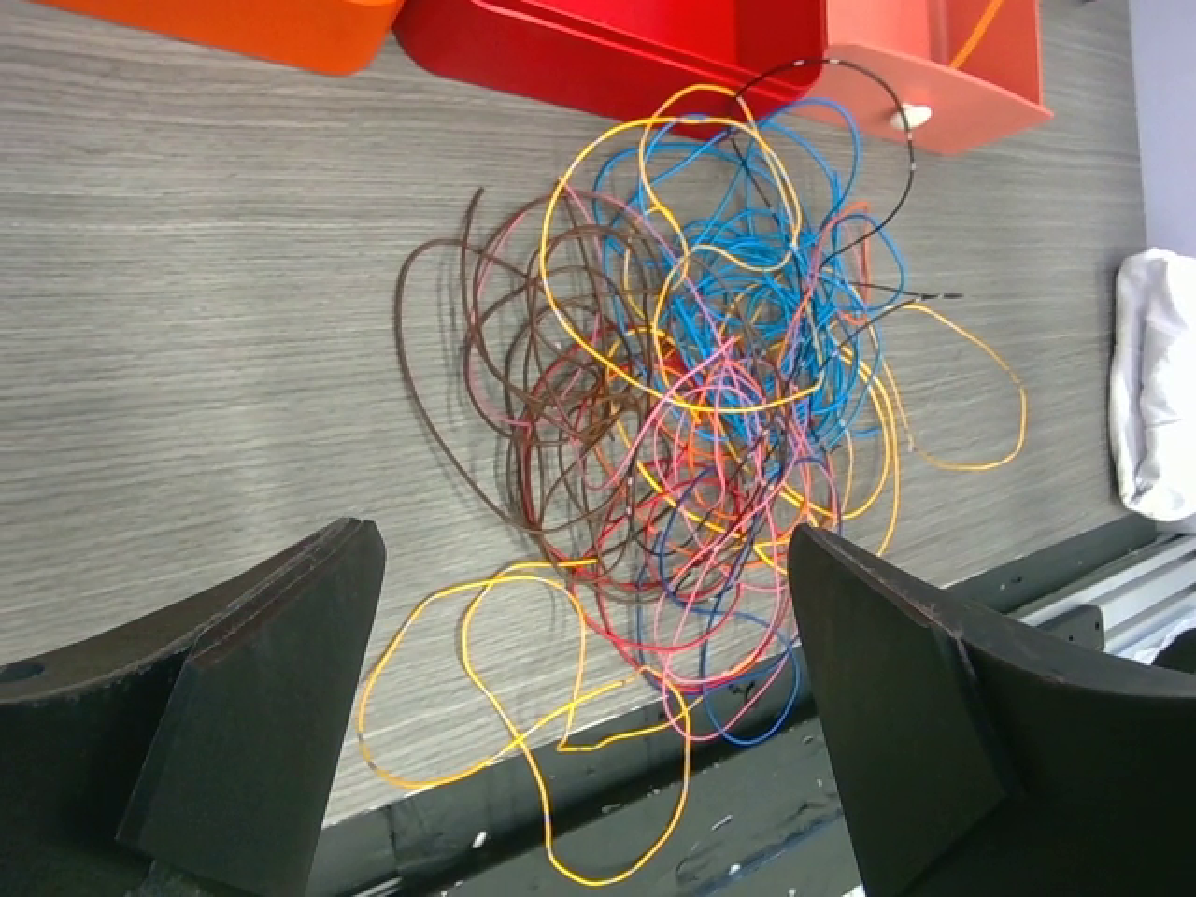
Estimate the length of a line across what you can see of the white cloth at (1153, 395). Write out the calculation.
Actual size ≈ 21.1 cm
Opposite edges: (1153, 249), (1153, 516)
Size in the image = 516 − 249 = 267 px
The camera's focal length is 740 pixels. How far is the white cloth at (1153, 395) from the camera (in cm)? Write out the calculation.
Distance = focal length × actual size / size in the image = 740 × 21.1 / 267 = 58.5 cm
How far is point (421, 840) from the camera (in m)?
0.30
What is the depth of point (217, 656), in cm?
8.5
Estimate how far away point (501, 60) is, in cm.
28.7
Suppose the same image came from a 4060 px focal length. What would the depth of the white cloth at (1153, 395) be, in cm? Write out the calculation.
Distance = focal length × actual size / size in the image = 4060 × 21.1 / 267 = 320.8 cm
